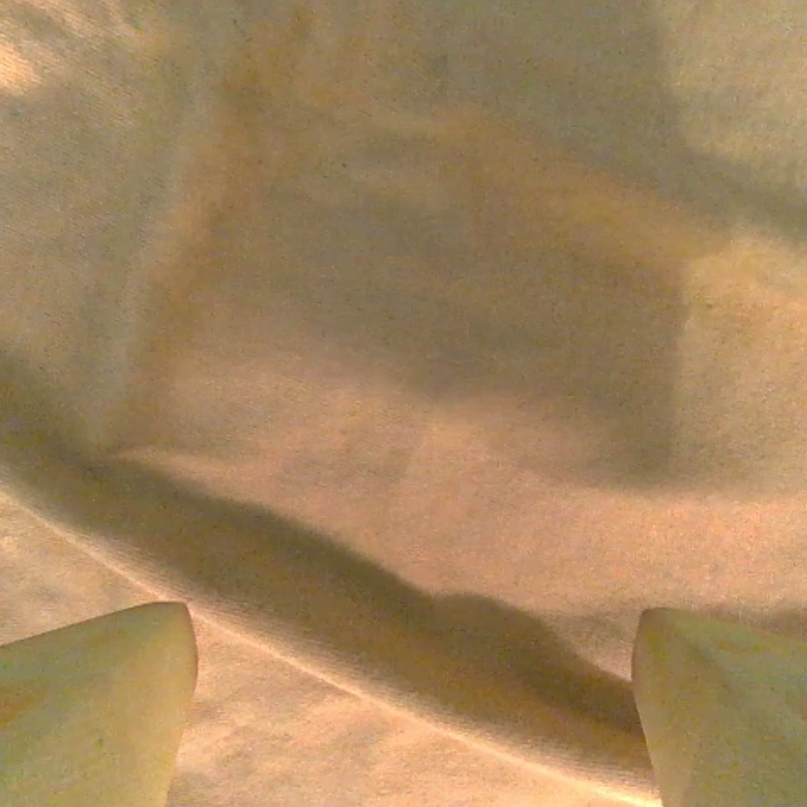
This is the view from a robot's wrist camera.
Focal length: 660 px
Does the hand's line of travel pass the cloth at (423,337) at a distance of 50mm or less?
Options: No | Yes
Yes
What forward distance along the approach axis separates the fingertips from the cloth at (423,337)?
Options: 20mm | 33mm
33mm
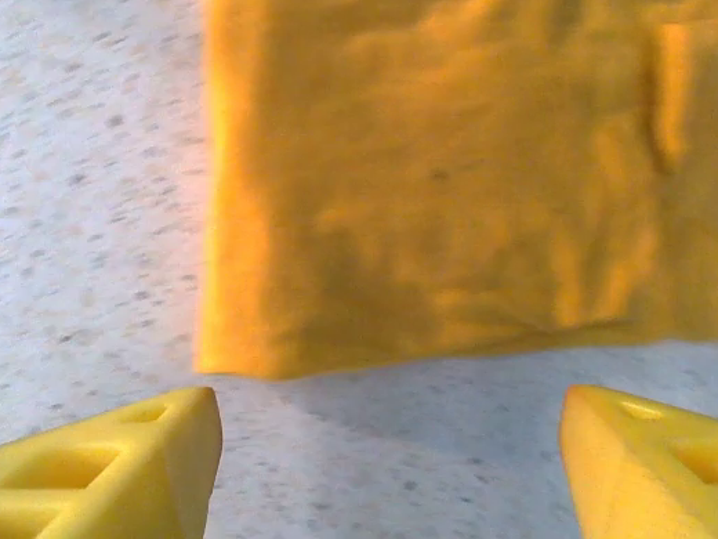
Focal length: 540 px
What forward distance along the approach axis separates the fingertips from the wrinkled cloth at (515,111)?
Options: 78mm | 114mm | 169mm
169mm
